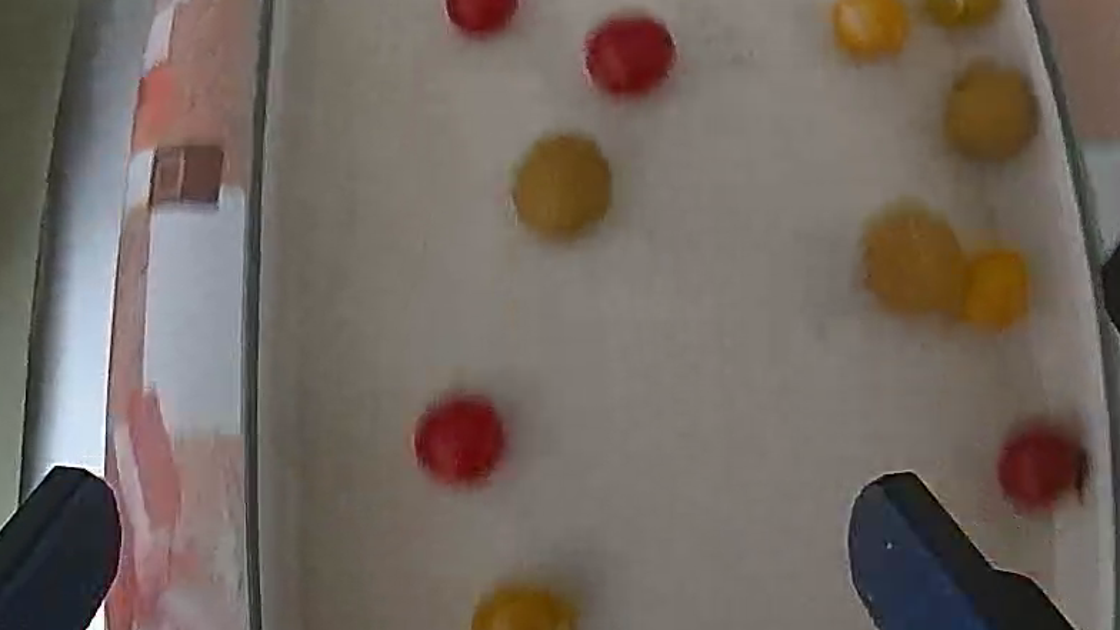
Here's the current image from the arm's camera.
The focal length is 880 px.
What's the range from the camera to the round red fruit seen at (459, 435)? (in meters) Number only.
Answer: 0.199
What's the range from the camera to the shallow white tray seen at (697, 377)? (in meters) Number only.
Answer: 0.213
What's the range from the camera to the red tomato seen at (626, 55)? (in meters) Number only.
Answer: 0.222
In this image, is the round red fruit seen at (459, 435) narrower than 0.011 metres? True or false?
Answer: False.
